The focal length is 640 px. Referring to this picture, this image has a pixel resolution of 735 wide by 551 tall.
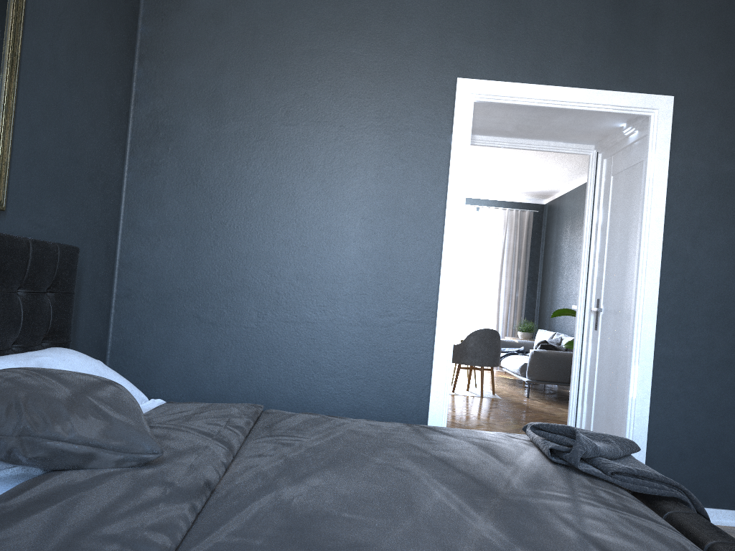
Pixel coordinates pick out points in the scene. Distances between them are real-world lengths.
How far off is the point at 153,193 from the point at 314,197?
0.88 m

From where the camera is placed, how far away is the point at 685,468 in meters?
3.43

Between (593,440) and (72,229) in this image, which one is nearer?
(593,440)

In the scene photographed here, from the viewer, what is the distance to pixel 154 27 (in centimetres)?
349

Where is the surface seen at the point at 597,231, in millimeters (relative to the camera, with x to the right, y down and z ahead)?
(1559, -368, 4314)

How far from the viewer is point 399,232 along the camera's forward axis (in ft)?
11.4

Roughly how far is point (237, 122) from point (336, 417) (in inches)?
73.4

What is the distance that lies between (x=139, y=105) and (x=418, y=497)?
2.86 metres

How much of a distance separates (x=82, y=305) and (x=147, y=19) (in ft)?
5.31

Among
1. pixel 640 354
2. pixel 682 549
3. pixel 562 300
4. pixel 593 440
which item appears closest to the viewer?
pixel 682 549

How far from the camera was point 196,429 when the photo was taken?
1804mm

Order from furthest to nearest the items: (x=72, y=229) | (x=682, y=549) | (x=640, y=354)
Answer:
(x=640, y=354), (x=72, y=229), (x=682, y=549)

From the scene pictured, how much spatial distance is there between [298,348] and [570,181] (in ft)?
23.0

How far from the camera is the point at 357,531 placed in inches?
47.2

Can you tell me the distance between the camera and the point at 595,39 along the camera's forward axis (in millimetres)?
3475

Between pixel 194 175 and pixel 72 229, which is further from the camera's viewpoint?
pixel 194 175

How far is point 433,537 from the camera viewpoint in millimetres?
1208

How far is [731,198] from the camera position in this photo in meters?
3.46

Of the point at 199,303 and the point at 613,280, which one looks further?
the point at 613,280

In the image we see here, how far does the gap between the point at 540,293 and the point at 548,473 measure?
9583 mm

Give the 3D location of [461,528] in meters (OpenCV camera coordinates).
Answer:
(0.19, 0.48, 1.27)

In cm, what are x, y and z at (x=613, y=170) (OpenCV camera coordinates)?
(161, -76, 417)

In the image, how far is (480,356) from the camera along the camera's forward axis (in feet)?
24.5
